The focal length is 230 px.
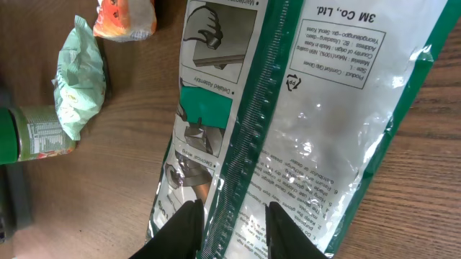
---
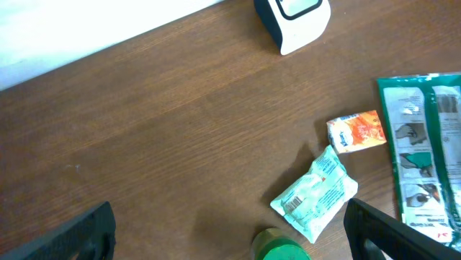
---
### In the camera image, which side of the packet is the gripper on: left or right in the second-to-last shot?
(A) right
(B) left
A

